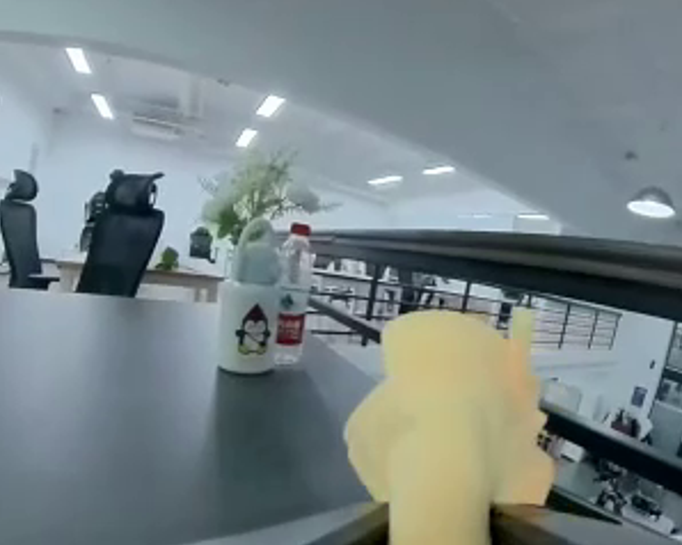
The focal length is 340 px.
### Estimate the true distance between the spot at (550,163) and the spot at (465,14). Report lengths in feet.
6.3 feet

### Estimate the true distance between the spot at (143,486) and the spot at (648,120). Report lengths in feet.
15.1 feet

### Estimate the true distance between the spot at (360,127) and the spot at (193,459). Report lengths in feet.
10.8 feet

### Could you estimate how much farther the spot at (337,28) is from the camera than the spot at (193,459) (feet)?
8.1 feet

